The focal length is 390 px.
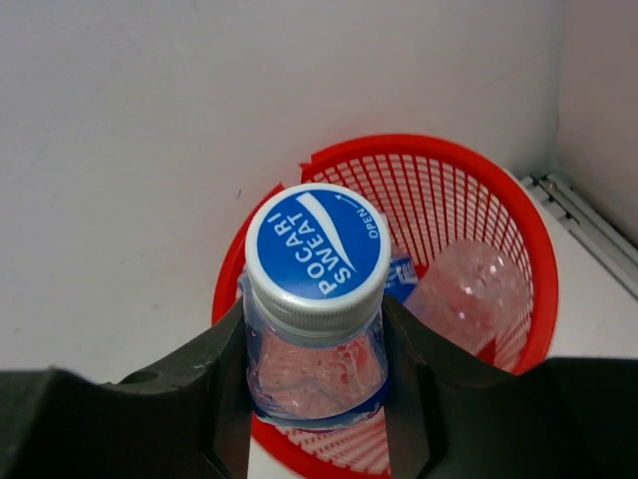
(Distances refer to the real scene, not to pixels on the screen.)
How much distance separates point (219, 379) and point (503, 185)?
245 millimetres

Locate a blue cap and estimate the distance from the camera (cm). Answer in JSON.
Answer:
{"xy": [317, 254], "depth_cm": 9.2}

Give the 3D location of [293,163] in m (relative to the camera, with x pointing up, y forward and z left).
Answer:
(0.072, 0.357, 0.027)

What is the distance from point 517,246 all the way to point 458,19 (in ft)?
0.615

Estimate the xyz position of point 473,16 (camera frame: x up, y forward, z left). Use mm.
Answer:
(182, 312, -120)

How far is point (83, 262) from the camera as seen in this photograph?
13.87 inches

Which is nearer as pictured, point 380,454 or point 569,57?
point 380,454

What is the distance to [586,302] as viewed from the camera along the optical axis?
16.11 inches

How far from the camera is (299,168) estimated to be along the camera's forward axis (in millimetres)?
362

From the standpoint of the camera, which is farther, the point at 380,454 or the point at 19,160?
the point at 19,160

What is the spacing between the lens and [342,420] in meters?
0.110

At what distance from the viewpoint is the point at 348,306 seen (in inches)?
3.38

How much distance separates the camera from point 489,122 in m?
0.416

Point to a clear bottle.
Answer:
[469,289]

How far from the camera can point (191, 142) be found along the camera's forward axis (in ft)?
0.992

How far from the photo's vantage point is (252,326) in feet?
0.358

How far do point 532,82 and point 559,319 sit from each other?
248 mm

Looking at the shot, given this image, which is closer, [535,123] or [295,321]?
[295,321]

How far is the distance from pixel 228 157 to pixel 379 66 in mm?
143
